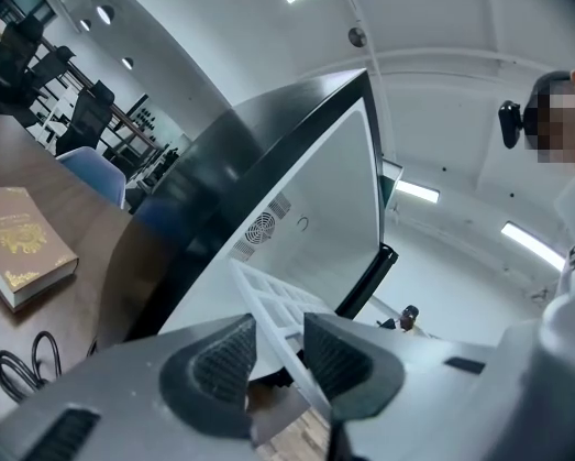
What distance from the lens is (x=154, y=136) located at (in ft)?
9.303

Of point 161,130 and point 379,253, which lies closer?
point 379,253

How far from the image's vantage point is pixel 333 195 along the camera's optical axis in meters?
0.327

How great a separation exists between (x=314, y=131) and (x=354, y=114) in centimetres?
7.2

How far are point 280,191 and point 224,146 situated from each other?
9.35 inches

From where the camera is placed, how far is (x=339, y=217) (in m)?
0.401

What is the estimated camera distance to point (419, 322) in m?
2.165

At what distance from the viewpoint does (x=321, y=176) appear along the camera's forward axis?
299 millimetres

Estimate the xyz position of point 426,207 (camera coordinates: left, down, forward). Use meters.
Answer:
(-2.456, -0.414, 2.445)

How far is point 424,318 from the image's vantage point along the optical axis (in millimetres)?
2150

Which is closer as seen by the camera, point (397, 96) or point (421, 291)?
point (397, 96)

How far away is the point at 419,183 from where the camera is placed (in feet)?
7.824

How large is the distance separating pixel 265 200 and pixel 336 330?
0.300 feet

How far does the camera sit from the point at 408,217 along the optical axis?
115.01 inches

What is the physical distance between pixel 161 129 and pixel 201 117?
1.032 m

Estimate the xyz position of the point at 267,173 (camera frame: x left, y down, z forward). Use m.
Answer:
(0.013, -0.039, 0.108)

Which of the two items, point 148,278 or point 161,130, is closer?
point 148,278

